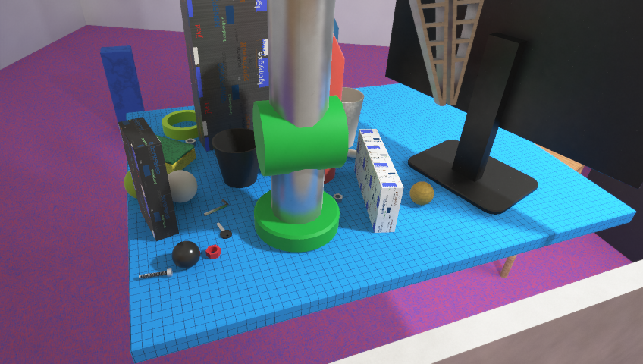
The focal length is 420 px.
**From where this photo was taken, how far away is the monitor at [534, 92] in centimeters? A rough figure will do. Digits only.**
70

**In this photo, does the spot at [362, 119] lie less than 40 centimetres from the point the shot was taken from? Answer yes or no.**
no

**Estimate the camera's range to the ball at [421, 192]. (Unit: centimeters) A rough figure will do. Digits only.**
74

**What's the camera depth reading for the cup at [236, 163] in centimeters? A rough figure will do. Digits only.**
74

